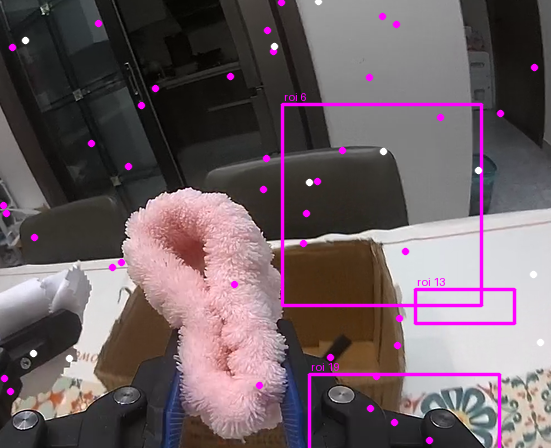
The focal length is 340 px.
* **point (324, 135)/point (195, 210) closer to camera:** Point (195, 210).
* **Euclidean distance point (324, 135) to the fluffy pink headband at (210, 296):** 1266 millimeters.
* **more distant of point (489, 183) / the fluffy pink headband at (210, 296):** Point (489, 183).
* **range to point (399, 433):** 68 millimeters.
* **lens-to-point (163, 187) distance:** 1682 millimeters.
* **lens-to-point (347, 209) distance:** 588 millimeters.
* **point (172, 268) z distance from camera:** 105 millimeters.
